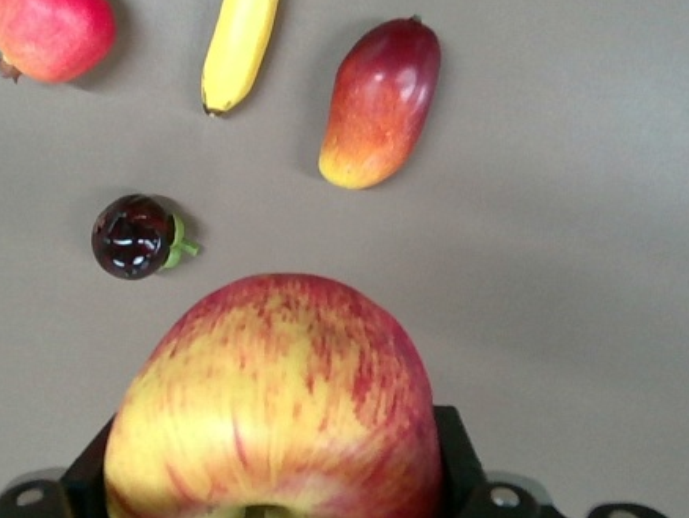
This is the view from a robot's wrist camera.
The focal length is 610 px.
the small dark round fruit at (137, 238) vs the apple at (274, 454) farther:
The small dark round fruit.
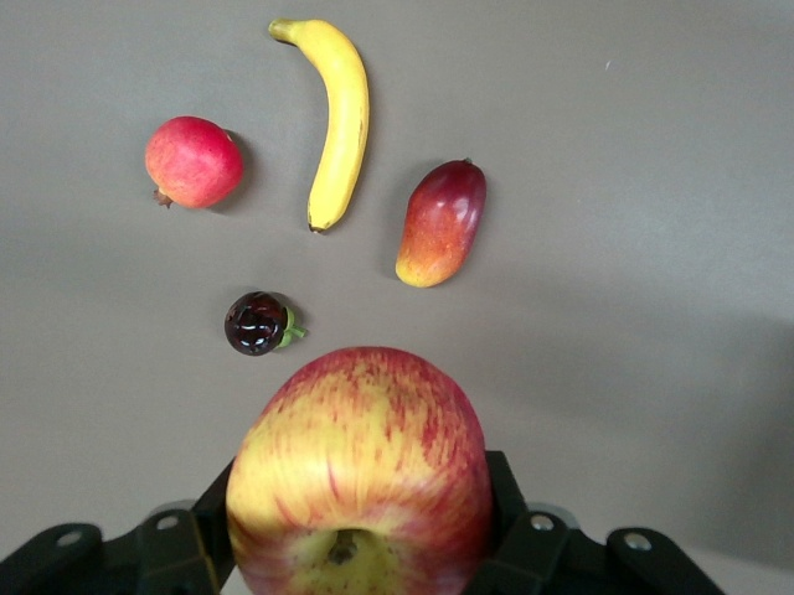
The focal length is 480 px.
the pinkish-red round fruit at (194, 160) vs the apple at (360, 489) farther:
The pinkish-red round fruit.
